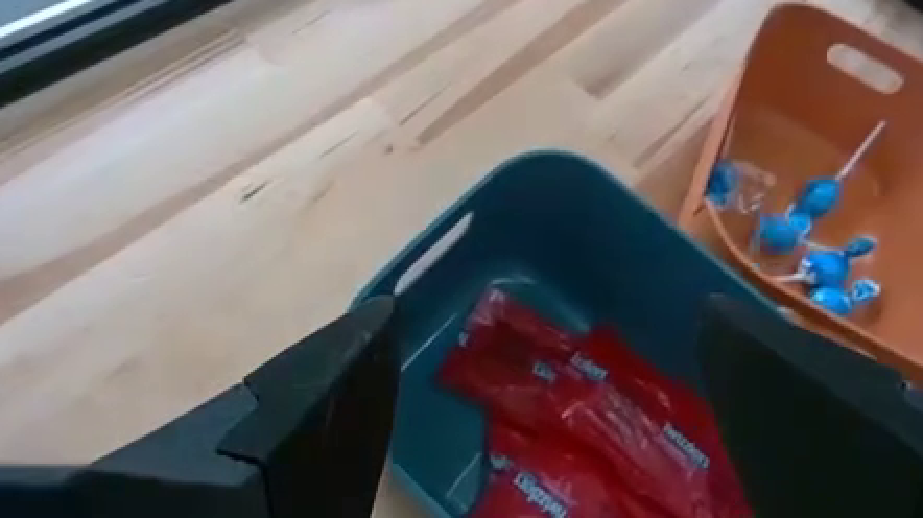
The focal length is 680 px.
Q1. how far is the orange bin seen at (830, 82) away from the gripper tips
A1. The orange bin seen at (830, 82) is 380 mm away.

